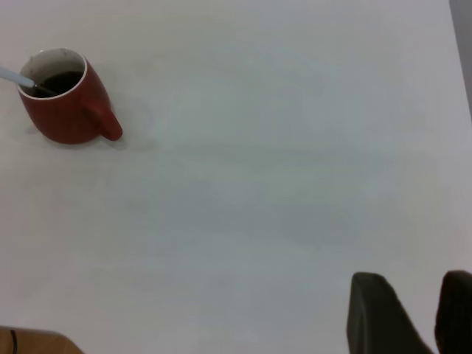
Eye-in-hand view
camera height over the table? around 478 millimetres
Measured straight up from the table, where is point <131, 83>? around 0 millimetres
